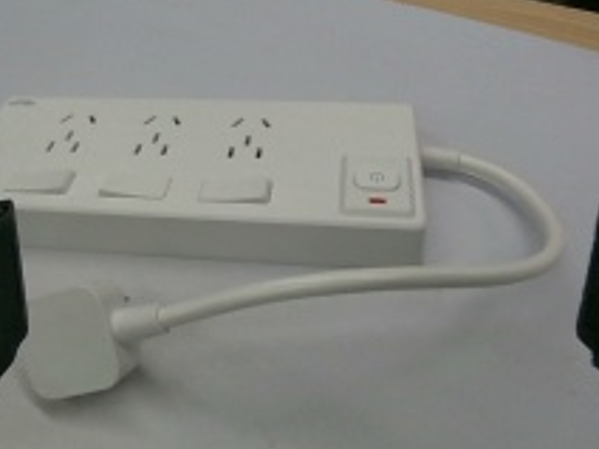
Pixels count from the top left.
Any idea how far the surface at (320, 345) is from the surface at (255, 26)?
Approximately 26.1 cm

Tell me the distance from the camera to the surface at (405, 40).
Approximately 39.4 cm

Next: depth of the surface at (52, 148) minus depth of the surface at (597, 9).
Approximately -142.3 cm

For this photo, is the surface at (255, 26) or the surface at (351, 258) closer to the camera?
The surface at (351, 258)

